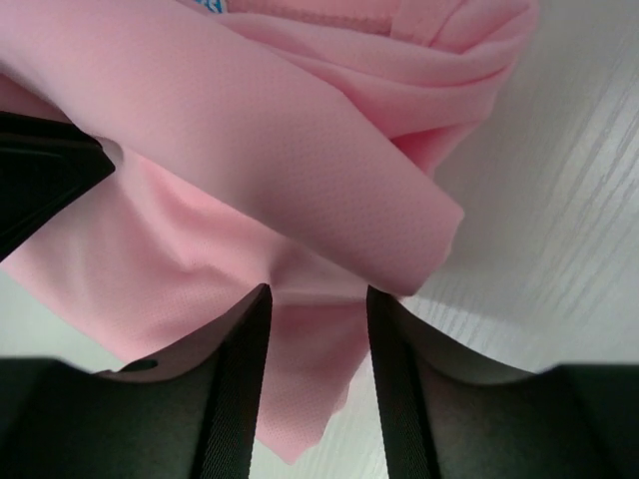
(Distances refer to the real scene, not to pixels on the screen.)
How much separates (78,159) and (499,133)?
151 millimetres

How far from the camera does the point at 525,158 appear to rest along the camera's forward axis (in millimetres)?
115

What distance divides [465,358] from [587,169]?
7.2 cm

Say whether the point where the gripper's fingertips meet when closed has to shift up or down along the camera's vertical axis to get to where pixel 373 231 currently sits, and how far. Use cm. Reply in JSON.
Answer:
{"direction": "up", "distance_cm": 2.1}

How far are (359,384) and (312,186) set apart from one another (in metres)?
0.114

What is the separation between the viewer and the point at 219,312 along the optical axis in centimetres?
15.3

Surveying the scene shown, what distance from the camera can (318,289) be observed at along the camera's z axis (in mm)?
141

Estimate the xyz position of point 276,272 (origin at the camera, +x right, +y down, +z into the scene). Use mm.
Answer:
(-16, 10, 141)

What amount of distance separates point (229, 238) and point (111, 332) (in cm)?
6.9

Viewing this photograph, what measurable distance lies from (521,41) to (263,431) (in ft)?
0.497

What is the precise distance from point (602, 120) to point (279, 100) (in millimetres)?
87

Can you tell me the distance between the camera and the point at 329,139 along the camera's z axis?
0.102 meters

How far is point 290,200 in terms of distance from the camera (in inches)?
4.16

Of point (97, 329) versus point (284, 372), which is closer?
point (284, 372)

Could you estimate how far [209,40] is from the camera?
10.4 centimetres

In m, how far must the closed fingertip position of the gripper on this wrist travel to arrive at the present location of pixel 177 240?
0.058

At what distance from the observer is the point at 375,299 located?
0.421 feet

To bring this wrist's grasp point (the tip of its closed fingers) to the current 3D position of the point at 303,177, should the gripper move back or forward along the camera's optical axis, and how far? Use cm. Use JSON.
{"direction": "back", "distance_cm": 4.6}

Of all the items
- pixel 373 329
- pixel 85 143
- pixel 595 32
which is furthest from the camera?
pixel 85 143

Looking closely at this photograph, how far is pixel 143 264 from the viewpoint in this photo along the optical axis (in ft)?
0.519

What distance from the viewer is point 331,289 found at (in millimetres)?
140

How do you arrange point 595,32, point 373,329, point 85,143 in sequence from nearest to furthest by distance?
point 595,32 < point 373,329 < point 85,143

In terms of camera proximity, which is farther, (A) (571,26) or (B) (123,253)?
(B) (123,253)

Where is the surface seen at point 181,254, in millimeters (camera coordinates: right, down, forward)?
(-55, 4, 155)

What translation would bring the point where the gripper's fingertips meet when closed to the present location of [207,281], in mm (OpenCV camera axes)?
(-43, -3, 4)

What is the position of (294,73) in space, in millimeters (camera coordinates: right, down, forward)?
(-7, -46, 103)

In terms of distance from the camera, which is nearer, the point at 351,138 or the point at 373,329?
the point at 351,138
